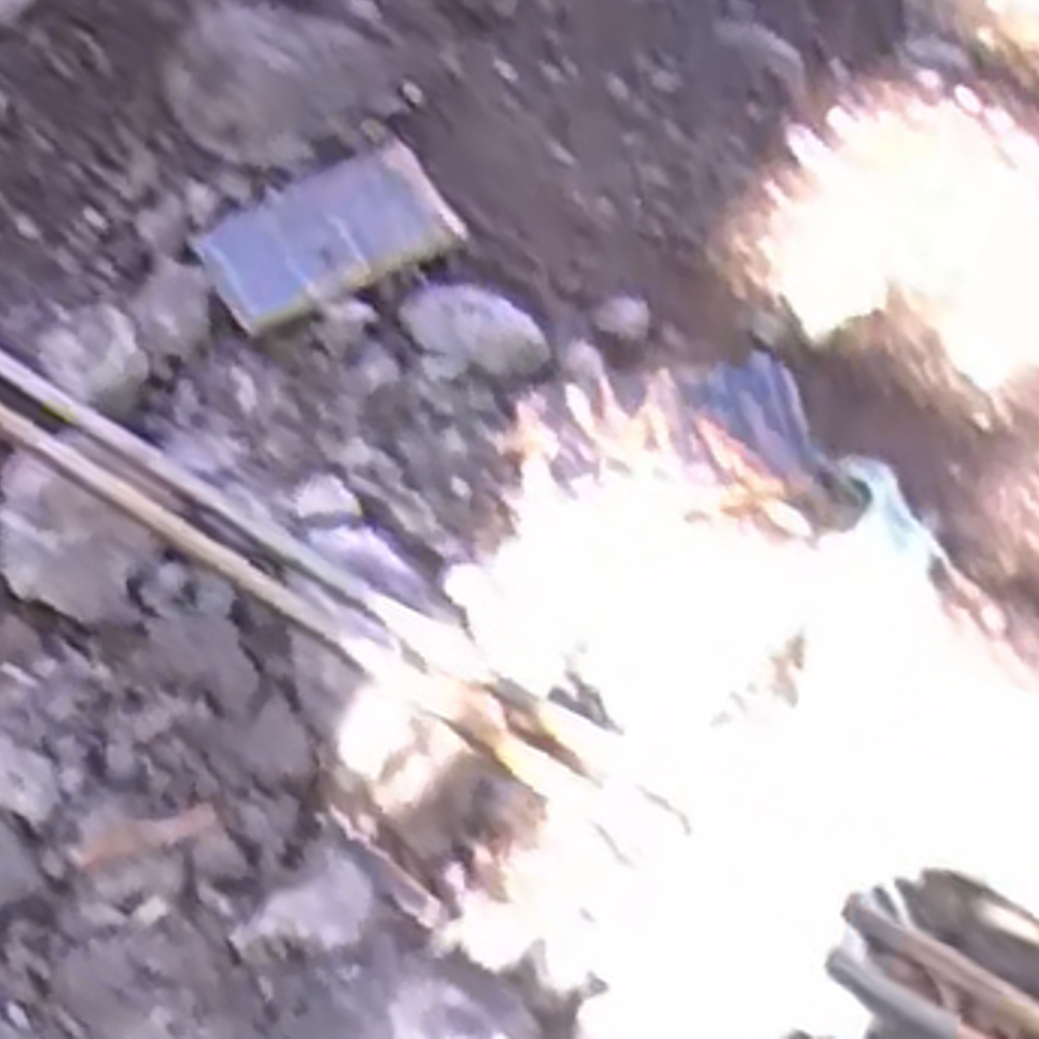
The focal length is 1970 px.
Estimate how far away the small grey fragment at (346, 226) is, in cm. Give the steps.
Edge pixels: (214, 288), (438, 190)
True size ≈ 10.9 cm
Size in pixels = sqrt((438 - 214)^2 + (288 - 190)^2) = 244 px
Distance from the camera = focal length * true size / size in pixels = 1970 * 10.9 / 244 = 88.0 cm
